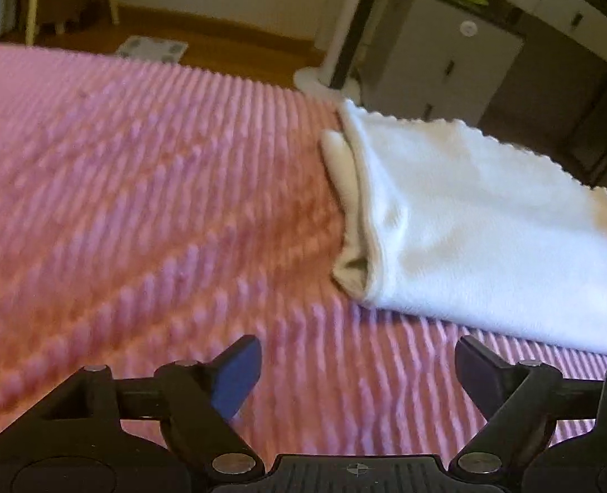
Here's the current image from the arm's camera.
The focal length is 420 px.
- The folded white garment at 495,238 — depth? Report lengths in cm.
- 33.8 cm from the camera.
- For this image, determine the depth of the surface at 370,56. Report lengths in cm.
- That's 138.2 cm.
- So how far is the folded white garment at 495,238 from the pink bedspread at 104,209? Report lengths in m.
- My estimate is 0.321 m.
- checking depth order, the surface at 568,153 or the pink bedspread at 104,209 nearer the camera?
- Closer: the pink bedspread at 104,209
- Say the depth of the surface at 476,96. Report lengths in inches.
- Estimated at 49.5 in.
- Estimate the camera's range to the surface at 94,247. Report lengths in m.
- Close to 0.262 m.
